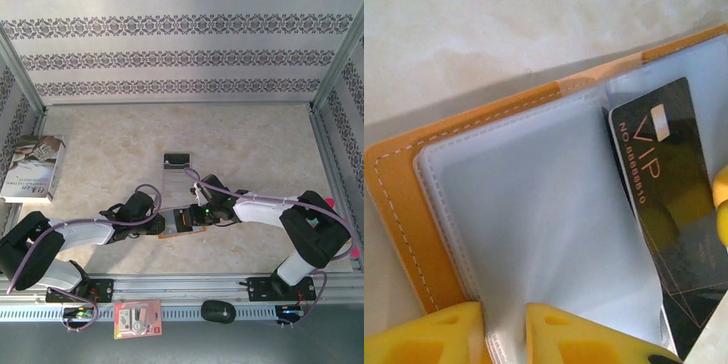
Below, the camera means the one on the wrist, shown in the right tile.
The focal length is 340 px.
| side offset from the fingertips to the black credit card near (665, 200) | Right 0.05m |
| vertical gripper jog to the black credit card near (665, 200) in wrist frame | Up 0.02m |
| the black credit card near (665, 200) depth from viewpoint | 0.11m |
